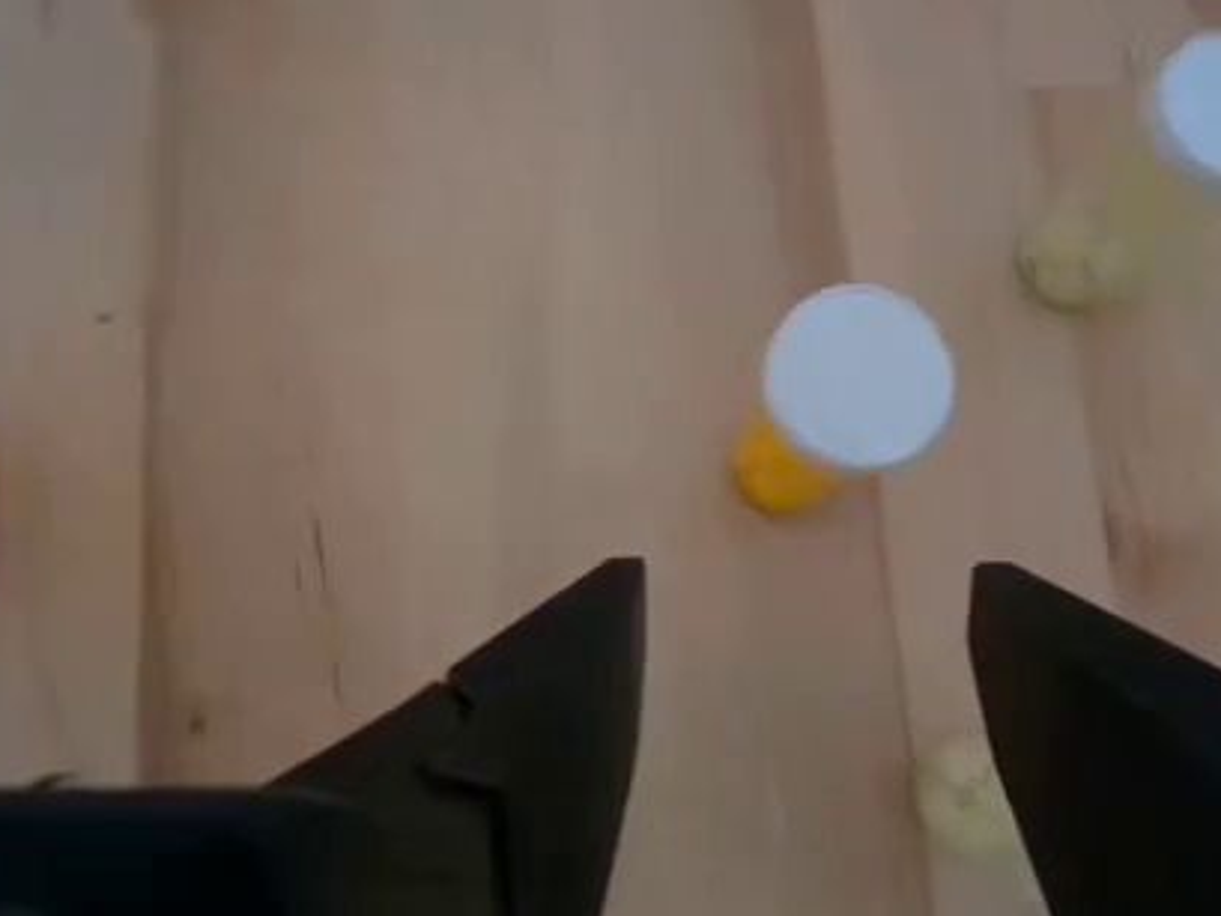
Input: Please tell me the depth of the white cap at pixel (861, 380) as seen from the camera.
Output: 14.0 cm.
Input: How much is the width of the white cap at pixel (861, 380)?
Output: 2.8 cm.
